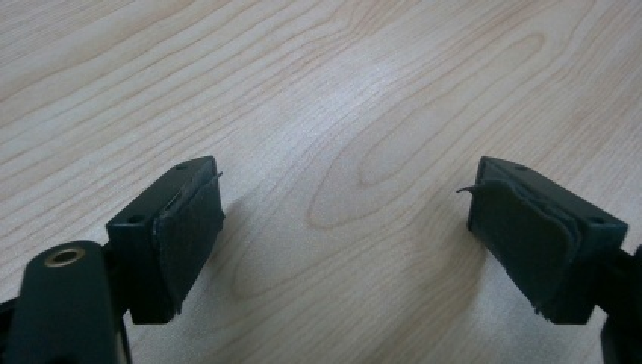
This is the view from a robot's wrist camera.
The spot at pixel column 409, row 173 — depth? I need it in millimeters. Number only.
111
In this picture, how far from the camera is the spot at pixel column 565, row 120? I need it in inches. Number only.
4.8
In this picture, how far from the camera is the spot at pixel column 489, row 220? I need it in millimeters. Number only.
83
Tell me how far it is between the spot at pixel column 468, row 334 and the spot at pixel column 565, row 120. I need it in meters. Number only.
0.088
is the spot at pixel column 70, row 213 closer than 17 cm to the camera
yes
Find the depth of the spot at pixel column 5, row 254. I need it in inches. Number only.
3.9
